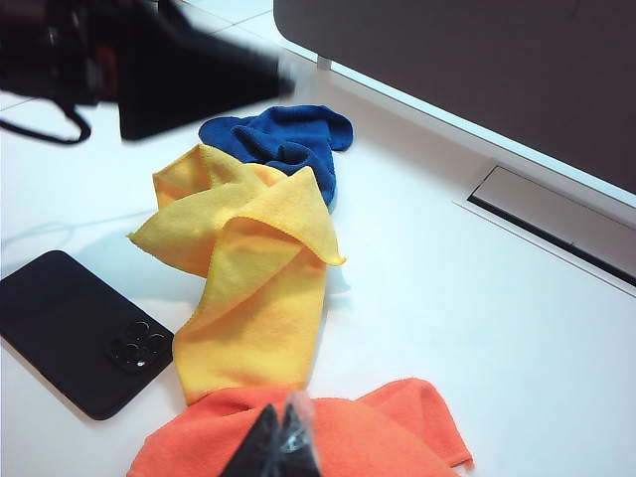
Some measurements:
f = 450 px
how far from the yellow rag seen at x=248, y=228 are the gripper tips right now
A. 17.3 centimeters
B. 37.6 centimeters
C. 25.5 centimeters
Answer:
C.
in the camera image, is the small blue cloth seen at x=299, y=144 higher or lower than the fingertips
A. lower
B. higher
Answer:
B.
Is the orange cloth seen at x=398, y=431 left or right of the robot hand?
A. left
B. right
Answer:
B.
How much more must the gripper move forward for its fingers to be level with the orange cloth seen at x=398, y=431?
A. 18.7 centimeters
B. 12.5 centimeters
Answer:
B.
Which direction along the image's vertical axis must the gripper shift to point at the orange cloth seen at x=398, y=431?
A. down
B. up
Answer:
A.
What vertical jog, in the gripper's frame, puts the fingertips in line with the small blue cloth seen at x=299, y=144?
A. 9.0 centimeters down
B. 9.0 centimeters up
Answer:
A.
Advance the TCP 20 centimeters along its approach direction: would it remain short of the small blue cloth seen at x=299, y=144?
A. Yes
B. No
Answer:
A.
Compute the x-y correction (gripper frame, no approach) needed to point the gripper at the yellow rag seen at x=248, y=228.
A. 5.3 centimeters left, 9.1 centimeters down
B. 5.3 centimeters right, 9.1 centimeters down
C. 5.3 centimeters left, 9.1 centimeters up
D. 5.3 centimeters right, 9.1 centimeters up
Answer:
A.
